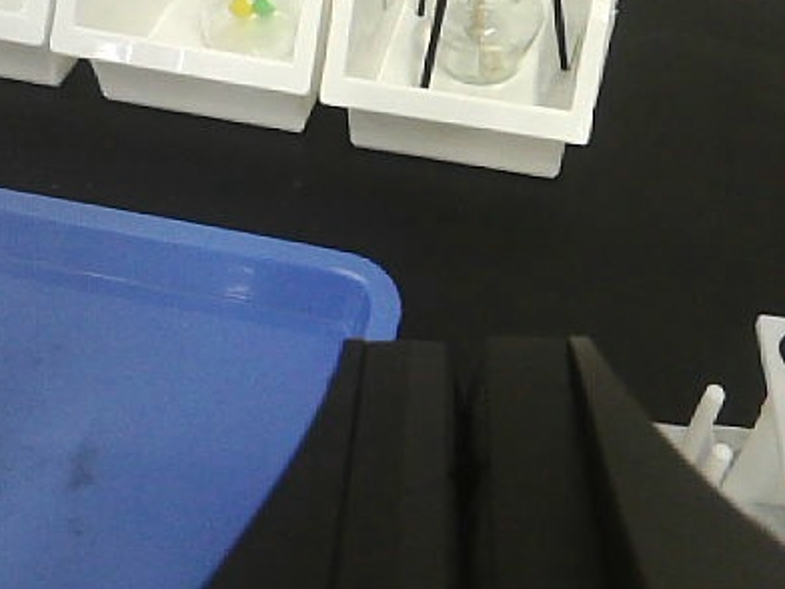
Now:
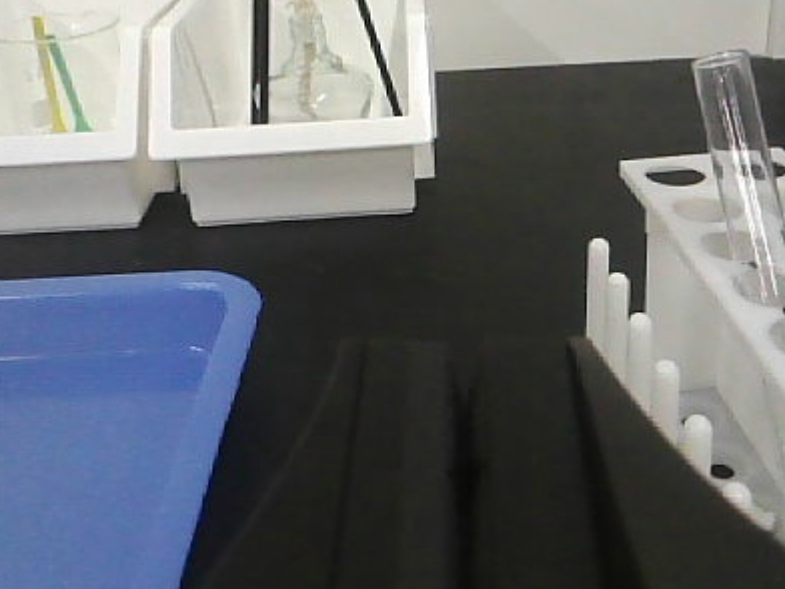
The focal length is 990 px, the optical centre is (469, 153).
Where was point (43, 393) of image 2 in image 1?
[211, 341]
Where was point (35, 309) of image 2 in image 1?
[209, 259]
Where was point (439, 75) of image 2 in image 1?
out of view
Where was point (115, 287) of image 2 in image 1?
[279, 256]
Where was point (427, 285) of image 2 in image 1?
[552, 286]
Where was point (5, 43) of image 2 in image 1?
out of view
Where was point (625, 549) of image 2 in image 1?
on the gripper
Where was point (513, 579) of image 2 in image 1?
on the gripper
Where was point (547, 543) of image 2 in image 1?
on the gripper
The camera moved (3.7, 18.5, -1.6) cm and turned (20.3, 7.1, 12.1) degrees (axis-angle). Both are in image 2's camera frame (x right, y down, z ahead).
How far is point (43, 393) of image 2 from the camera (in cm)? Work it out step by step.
Same point in image 1: (211, 341)
Lens distortion: small
Without the rotation = (211, 341) rotated by (-20.3, -7.1, -12.1) degrees = (118, 845)
Parallax in y = 845 - 393 = 452 px
Pixels from centre = 845 - 153 = 692 px
Depth = (focal length × move down - pixels from centre × move ahead) / parallax = (990 × 18.5 - 692 × (-1.6)) / 452 = (18315 - (-1107.2)) / 452 = 19422.2 / 452 = 43.0 cm
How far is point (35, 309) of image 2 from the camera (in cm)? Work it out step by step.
Same point in image 1: (209, 259)
Lens distortion: small
Without the rotation = (209, 259) rotated by (-20.3, -7.1, -12.1) degrees = (105, 736)
Parallax in y = 736 - 309 = 427 px
Pixels from centre = 736 - 153 = 583 px
Depth = (focal length × move down - pixels from centre × move ahead) / parallax = (990 × 18.5 - 583 × (-1.6)) / 427 = (18315 - (-932.8)) / 427 = 19247.8 / 427 = 45.1 cm
